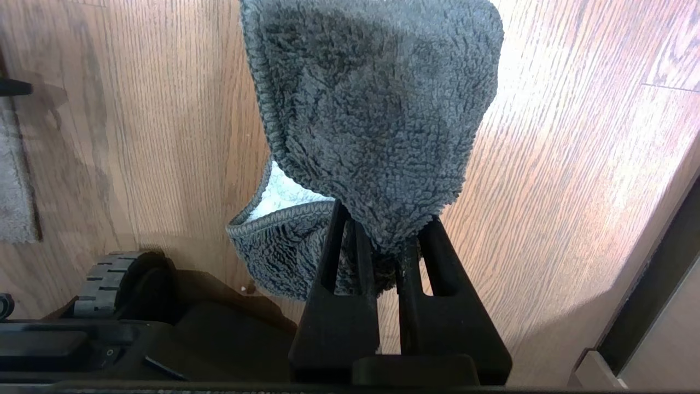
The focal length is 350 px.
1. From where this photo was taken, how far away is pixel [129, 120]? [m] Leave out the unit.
0.428
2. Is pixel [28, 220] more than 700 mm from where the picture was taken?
No
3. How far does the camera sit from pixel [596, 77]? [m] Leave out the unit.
0.394
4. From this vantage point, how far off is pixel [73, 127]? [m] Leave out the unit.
0.435
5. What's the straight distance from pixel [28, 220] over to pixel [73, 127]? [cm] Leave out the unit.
16.7
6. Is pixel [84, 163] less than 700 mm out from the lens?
Yes
